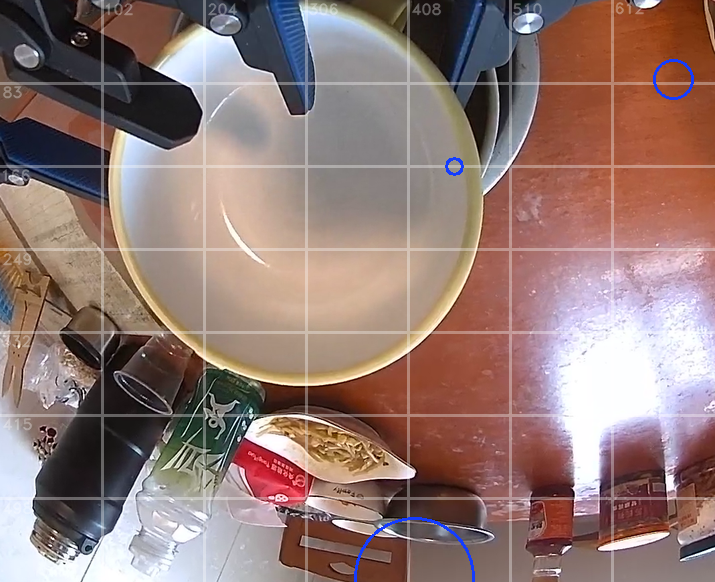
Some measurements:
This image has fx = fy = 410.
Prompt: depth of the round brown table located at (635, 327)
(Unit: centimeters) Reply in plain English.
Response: From the lens, the round brown table located at (635, 327) is about 23.7 cm away.

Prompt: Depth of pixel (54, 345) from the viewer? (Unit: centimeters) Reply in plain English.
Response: Measured from the camera, pixel (54, 345) is 50.0 cm away.

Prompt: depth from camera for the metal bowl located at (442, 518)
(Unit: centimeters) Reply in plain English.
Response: The distance from the camera to the metal bowl located at (442, 518) is 46.5 cm.

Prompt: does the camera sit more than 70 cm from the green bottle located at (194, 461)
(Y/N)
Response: N.

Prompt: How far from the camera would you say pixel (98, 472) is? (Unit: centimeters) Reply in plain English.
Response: Relative to the camera, pixel (98, 472) sits at a depth of 34.6 cm.

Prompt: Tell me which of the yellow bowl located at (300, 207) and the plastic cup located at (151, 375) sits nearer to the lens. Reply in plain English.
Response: Measured from the camera, the closer of the yellow bowl located at (300, 207) and the plastic cup located at (151, 375) is the yellow bowl.

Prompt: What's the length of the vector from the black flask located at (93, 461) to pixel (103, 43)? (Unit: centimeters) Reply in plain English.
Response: Measured point to point, the black flask located at (93, 461) and pixel (103, 43) are 43.5 cm apart.

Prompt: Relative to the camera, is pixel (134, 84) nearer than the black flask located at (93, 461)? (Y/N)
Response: Y.

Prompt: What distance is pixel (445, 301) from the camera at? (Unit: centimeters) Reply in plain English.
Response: The camera sees pixel (445, 301) at a depth of 11.0 cm.

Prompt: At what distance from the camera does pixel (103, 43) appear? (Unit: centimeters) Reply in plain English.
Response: Pixel (103, 43) lies at roughly 6.8 cm from the camera.

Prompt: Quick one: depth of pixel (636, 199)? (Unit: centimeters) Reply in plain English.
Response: The photo places pixel (636, 199) at a depth of 17.5 cm.

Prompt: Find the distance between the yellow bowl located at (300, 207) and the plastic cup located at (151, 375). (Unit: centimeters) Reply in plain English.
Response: The straight-line distance between the yellow bowl located at (300, 207) and the plastic cup located at (151, 375) is 29.0 cm.

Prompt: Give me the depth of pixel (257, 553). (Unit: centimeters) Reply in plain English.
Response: In camera coordinates, pixel (257, 553) has a depth of 106.4 cm.

